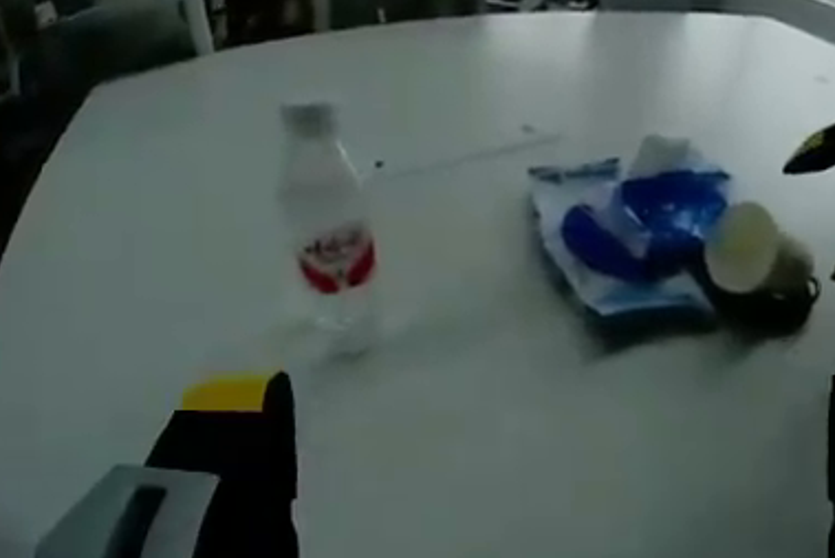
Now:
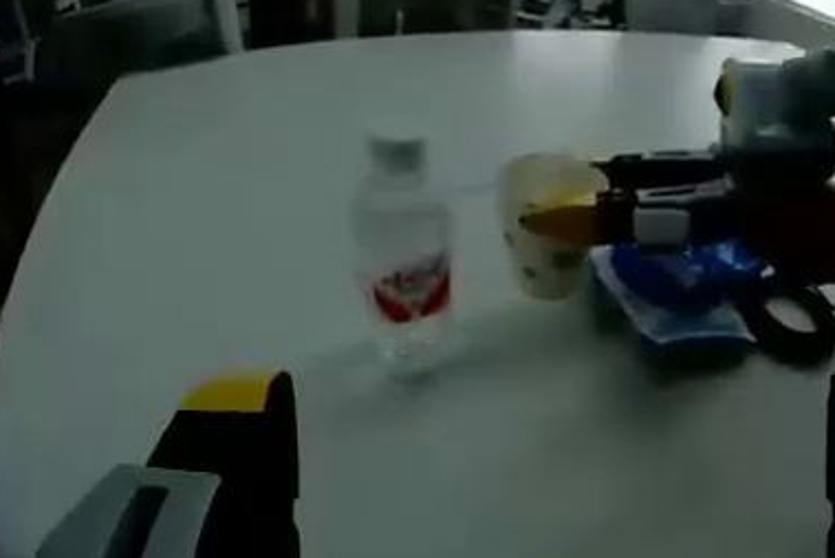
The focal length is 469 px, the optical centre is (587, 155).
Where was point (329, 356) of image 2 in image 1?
[272, 334]
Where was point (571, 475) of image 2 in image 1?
[515, 452]
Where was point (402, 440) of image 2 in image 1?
[346, 416]
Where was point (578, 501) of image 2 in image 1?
[521, 480]
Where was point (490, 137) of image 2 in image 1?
[449, 117]
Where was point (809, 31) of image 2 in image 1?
[790, 5]
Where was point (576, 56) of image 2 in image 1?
[548, 38]
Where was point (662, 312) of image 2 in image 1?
[612, 281]
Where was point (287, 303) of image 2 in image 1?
[245, 286]
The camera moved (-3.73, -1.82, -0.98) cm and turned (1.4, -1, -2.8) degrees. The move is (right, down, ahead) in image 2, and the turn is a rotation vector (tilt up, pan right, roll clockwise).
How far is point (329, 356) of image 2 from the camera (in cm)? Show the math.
Match in image 1: (272, 334)
Lens distortion: too large to triangulate
Estimated depth ≈ 28.1 cm
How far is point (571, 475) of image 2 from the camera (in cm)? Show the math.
Match in image 1: (515, 452)
Lens distortion: too large to triangulate
Estimated depth ≈ 24.0 cm
